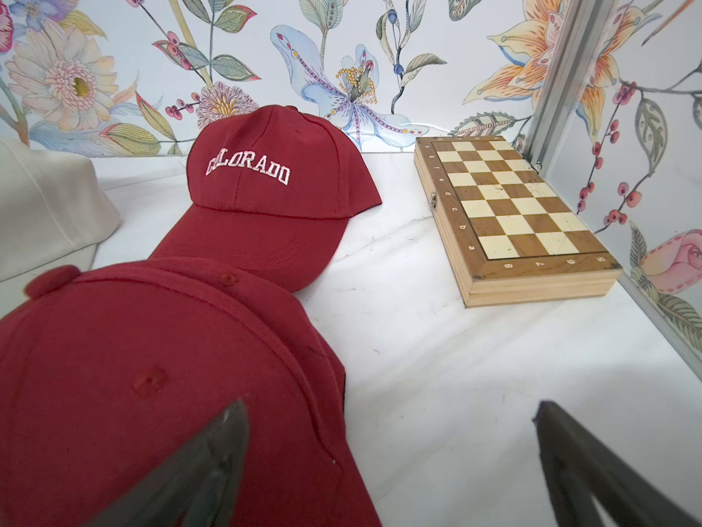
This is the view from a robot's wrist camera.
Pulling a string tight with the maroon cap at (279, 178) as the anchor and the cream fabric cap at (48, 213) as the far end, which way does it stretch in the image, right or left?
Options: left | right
left
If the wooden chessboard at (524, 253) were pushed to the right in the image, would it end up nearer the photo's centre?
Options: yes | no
no
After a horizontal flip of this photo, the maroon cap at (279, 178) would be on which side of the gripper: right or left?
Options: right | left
right
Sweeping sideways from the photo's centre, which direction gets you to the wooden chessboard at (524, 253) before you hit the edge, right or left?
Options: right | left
right
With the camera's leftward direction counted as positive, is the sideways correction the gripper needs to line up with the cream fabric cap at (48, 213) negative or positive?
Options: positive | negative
positive
